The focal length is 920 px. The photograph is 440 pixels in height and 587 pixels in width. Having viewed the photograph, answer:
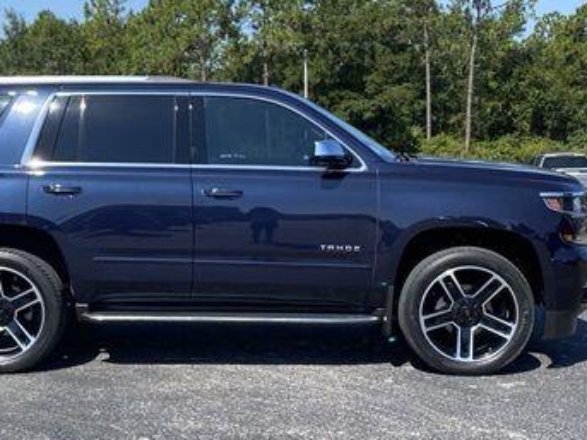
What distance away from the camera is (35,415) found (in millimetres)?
5204

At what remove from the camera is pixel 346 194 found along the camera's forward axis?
6113 mm

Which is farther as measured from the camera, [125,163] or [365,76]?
[365,76]

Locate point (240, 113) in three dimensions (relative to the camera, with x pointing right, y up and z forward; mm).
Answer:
(-365, 727, 6294)

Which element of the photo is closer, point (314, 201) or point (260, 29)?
point (314, 201)

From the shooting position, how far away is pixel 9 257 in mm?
6110

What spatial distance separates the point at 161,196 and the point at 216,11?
6062cm

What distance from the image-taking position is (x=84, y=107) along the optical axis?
630cm

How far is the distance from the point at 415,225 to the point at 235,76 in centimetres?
5878

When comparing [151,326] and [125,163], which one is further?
[151,326]

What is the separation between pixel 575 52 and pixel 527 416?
253 feet

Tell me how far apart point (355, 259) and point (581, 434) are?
1.78m

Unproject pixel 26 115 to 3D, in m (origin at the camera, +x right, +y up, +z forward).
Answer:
(-1.85, 0.72, 6.24)

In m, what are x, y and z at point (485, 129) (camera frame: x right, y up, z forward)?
(14.69, 7.00, 72.42)

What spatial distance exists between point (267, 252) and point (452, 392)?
1.46 meters

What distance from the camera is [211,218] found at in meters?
6.07

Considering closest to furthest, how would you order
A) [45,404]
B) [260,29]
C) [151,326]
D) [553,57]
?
[45,404]
[151,326]
[260,29]
[553,57]

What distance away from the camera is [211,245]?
609cm

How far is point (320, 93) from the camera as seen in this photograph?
66440mm

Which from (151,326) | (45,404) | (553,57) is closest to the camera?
(45,404)

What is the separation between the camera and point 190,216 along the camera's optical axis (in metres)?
6.07

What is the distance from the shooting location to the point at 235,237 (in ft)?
19.9

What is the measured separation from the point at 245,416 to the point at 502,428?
1402 mm
